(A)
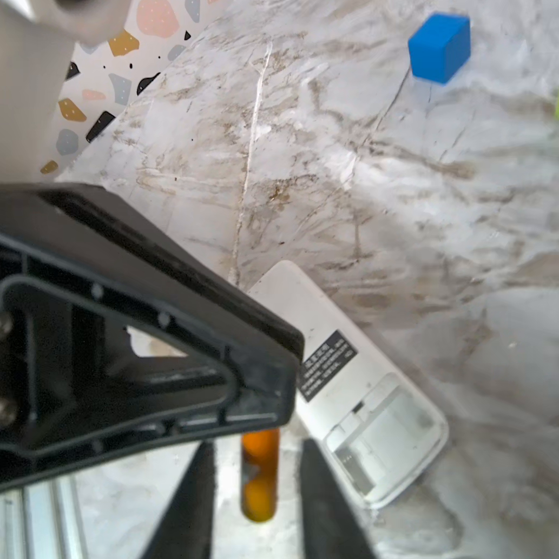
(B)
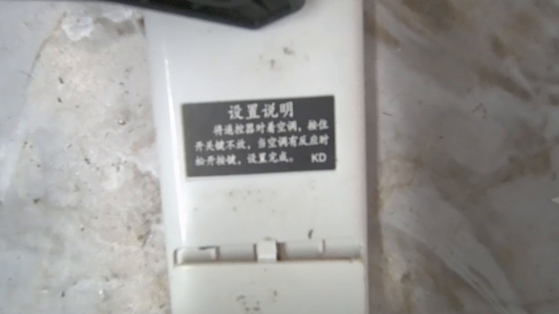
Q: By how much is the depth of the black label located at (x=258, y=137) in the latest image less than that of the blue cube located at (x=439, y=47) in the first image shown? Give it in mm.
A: 165 mm.
